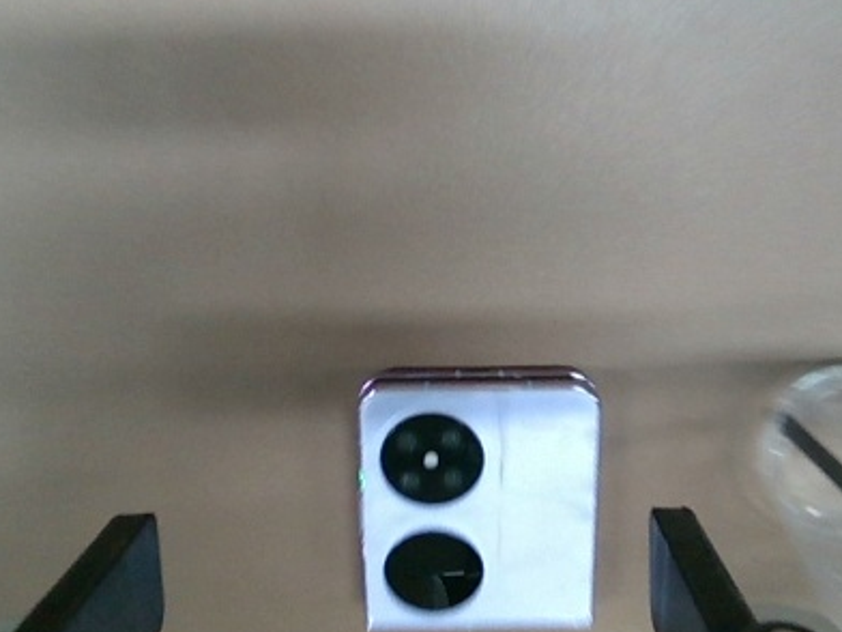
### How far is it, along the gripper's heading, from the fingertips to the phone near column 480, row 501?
89 millimeters

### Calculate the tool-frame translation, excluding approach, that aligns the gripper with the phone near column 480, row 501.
18 millimeters right and 38 millimeters down

